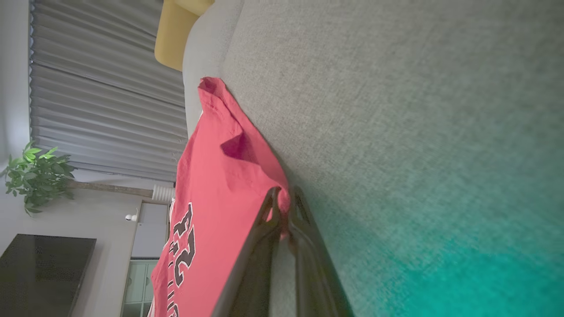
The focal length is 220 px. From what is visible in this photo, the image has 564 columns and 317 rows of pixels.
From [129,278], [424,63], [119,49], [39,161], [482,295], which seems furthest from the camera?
[119,49]

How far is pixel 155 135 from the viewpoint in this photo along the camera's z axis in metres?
3.500

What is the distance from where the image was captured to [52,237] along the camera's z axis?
2.205 meters

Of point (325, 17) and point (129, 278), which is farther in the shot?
point (129, 278)

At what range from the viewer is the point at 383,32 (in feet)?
0.298

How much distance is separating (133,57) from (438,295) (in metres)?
3.853

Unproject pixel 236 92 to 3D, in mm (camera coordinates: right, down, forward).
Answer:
(-47, -85, 220)

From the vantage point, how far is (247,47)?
0.223 m

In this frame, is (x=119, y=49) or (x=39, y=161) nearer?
(x=39, y=161)

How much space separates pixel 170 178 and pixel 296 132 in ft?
14.028

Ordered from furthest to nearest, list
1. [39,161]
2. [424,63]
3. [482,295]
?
[39,161] > [424,63] > [482,295]

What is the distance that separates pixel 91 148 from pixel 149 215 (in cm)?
162.7

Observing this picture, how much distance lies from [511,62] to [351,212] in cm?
6.9

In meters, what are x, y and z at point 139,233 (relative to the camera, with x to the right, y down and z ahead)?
(-1.602, 0.646, 2.414)

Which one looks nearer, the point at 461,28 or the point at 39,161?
the point at 461,28

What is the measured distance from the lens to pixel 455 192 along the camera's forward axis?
65 millimetres

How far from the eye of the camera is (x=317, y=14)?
0.128 m

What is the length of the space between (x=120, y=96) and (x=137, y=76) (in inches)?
15.27

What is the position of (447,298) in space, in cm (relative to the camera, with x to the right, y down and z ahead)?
(4.8, 3.6, 6.2)

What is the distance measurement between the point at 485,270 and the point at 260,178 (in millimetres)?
118

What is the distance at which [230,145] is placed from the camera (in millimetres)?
188

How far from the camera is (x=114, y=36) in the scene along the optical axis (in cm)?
268.8

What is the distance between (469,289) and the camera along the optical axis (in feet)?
0.191
